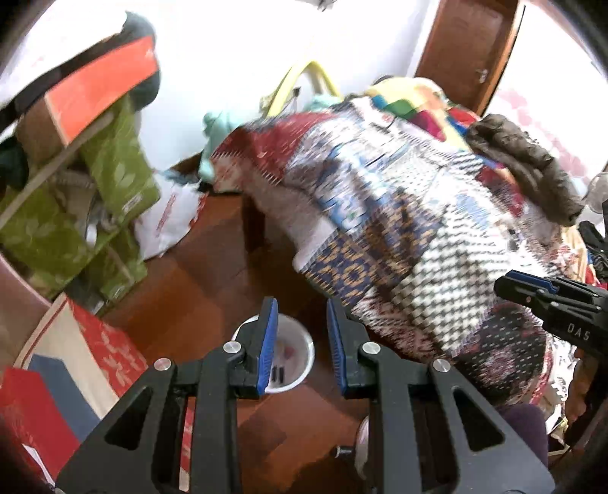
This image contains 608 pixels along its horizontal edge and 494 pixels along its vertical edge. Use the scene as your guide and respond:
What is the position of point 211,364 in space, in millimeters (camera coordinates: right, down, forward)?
(-32, 41, 68)

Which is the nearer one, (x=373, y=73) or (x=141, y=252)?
(x=141, y=252)

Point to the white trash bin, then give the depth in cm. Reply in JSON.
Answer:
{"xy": [300, 350], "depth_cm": 54.2}

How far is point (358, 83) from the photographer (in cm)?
160.7

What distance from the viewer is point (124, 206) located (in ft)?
1.328

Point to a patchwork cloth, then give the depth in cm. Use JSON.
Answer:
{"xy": [399, 228], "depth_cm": 39.8}

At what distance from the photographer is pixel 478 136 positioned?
2.133 feet

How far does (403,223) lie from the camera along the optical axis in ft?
1.293

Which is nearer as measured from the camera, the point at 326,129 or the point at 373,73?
the point at 326,129

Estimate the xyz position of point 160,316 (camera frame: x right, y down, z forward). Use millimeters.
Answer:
(-474, 235, 636)

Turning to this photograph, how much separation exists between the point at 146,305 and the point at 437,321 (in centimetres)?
83.2

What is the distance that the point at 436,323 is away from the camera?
1.191 feet

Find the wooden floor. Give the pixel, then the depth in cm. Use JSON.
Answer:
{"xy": [213, 266], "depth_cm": 77.8}

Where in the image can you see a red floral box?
[110, 350]

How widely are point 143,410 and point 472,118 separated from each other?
1.280 meters

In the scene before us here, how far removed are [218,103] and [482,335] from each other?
1259 millimetres

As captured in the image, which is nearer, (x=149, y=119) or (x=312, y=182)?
(x=312, y=182)

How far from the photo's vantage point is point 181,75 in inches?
25.69

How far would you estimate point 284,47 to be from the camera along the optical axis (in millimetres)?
893

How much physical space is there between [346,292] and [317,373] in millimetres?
361

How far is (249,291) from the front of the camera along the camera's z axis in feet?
2.458
